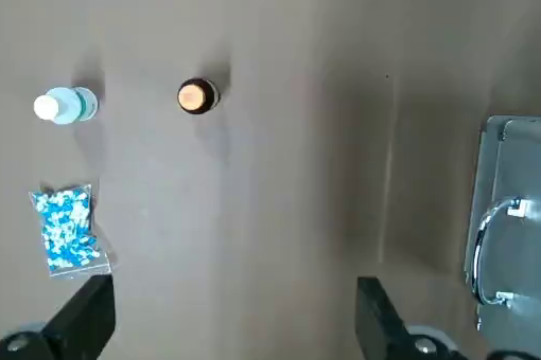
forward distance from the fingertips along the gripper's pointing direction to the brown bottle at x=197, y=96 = 32.9 centimeters
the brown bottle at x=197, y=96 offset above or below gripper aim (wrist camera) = 7.1 centimeters up
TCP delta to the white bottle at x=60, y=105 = 23.2 centimeters left, 6.1 centimeters up, 33.5 centimeters forward
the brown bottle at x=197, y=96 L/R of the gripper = left
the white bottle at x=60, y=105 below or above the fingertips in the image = above
